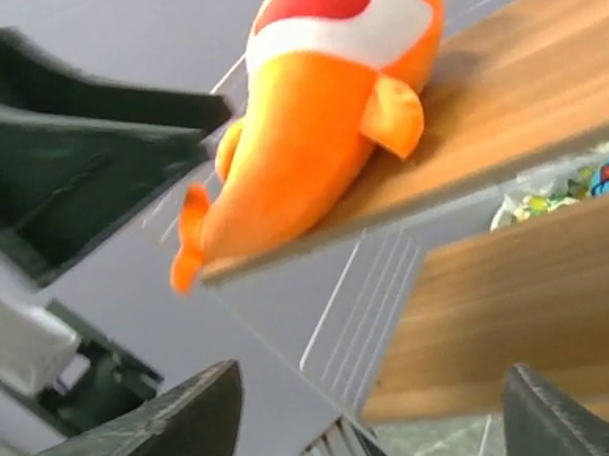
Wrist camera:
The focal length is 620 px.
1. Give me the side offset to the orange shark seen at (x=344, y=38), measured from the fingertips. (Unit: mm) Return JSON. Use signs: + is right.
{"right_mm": -19}
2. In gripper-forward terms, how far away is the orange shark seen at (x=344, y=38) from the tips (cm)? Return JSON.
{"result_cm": 21.5}
